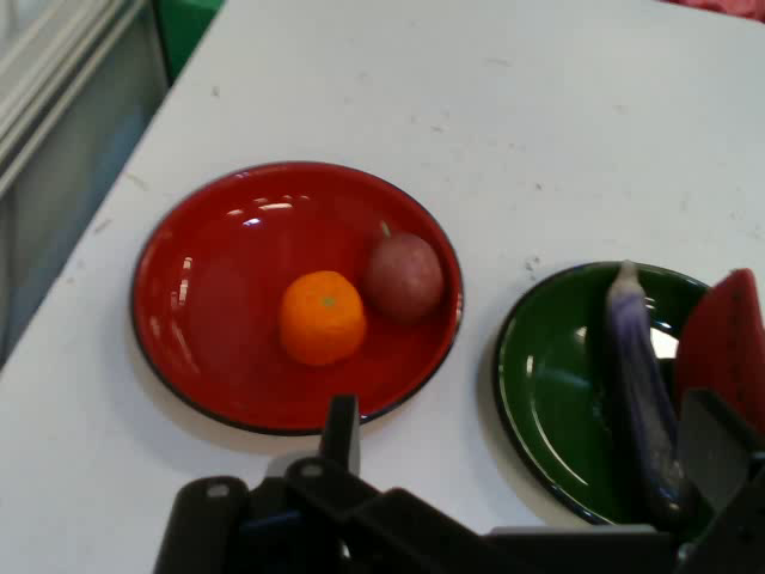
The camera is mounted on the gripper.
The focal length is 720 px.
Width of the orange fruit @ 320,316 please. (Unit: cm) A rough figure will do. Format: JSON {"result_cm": 6}
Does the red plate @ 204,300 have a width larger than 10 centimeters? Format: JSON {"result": true}
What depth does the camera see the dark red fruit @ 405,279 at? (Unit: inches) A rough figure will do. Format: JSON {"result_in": 21}
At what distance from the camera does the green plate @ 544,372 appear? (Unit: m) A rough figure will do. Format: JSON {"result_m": 0.55}
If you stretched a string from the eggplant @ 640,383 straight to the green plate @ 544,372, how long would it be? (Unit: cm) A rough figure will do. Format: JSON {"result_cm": 7}
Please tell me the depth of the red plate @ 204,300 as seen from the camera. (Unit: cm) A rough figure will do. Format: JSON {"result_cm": 56}
